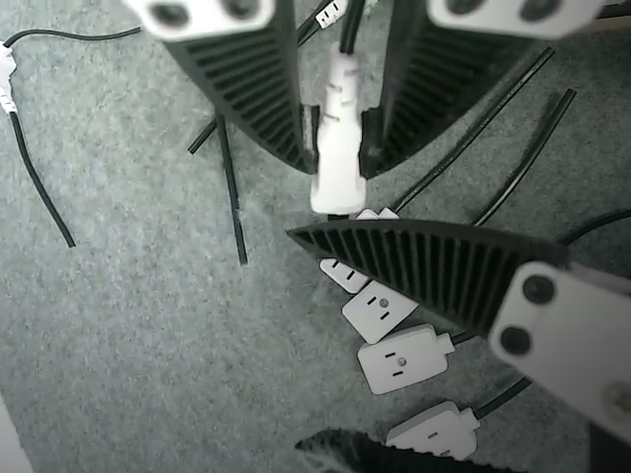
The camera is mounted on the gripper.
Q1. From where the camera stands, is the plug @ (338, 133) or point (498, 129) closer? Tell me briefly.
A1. The plug @ (338, 133) is nearer.

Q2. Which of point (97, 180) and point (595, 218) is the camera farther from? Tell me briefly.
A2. Point (97, 180), I'd say.

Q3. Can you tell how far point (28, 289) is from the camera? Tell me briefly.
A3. Depth: 39.2 centimetres.

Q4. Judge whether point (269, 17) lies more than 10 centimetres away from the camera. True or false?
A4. false

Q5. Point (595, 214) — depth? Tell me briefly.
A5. About 25.8 centimetres from the camera.

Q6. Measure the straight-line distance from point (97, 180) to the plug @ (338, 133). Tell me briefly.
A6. Somewhere around 30.2 centimetres.

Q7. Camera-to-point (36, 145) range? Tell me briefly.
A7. Its depth is about 38.1 centimetres.

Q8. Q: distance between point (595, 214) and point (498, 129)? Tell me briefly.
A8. 7.4 centimetres or so.

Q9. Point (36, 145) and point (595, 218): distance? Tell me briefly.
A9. roughly 42.2 centimetres

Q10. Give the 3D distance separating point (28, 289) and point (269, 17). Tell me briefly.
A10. They're about 40.3 centimetres apart.

